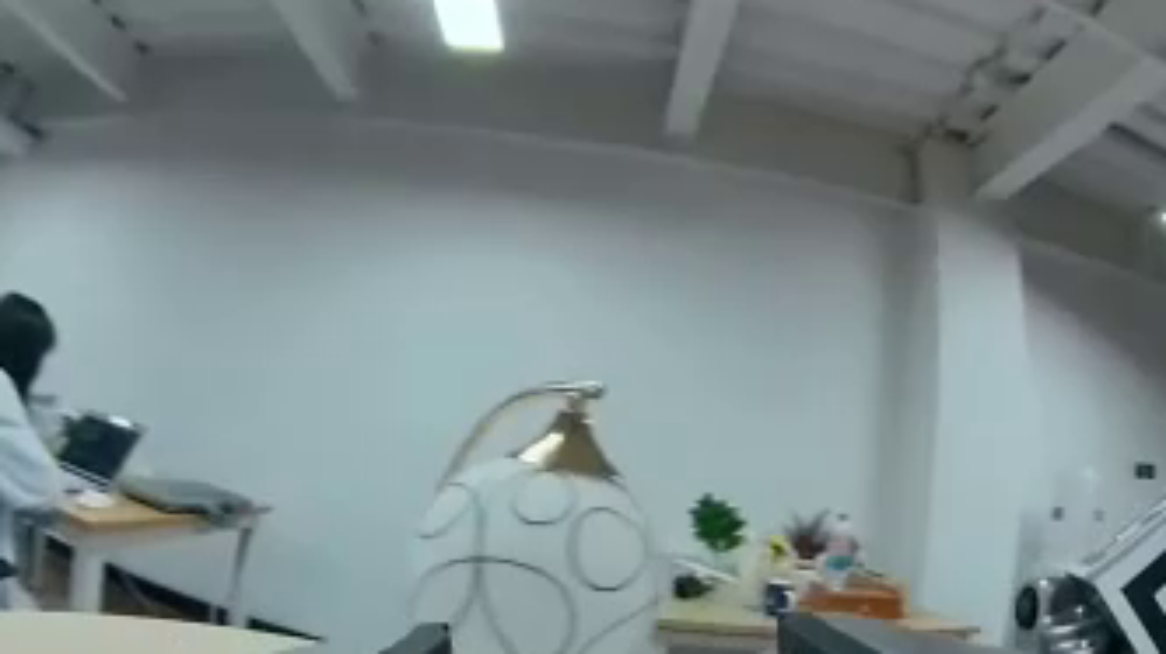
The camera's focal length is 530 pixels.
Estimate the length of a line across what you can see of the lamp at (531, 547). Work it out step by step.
Actual span ≈ 11.7 cm
Edge pixels: (411, 547), (656, 547)
Apparent span = 656 − 411 = 245 px
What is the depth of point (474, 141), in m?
2.539
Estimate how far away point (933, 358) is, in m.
2.346
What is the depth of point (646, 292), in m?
2.474
